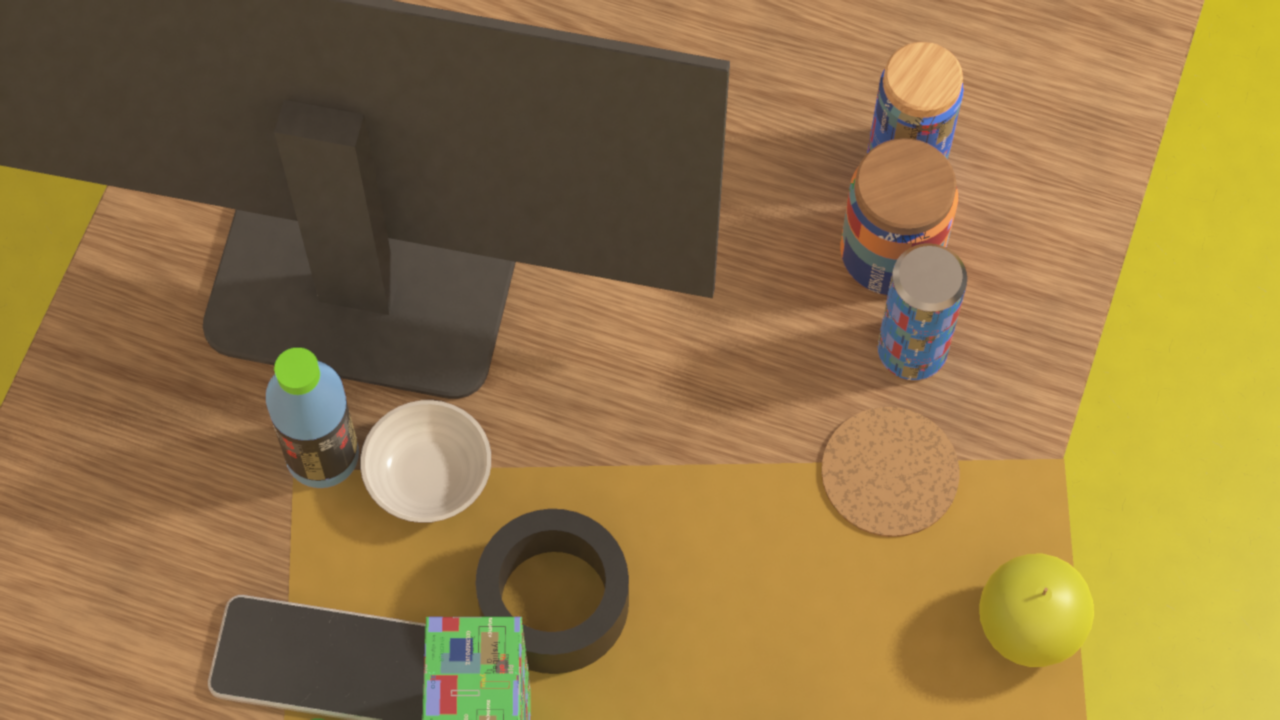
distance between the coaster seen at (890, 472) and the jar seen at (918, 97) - 1 foot
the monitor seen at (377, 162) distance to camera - 6 feet
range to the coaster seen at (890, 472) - 6 feet
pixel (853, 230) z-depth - 6 feet
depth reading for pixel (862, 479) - 6 feet
